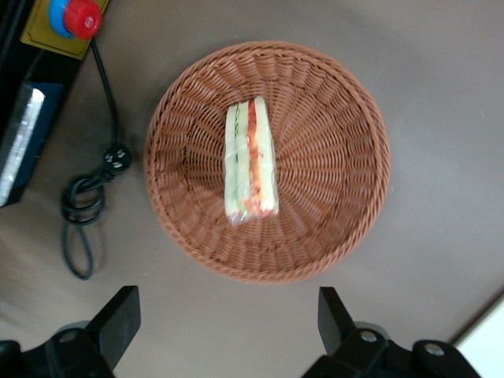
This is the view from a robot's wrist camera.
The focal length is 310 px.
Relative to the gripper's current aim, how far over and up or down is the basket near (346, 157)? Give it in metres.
0.133 right; 0.058 up

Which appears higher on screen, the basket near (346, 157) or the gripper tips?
the basket near (346, 157)

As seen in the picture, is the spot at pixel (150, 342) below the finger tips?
yes

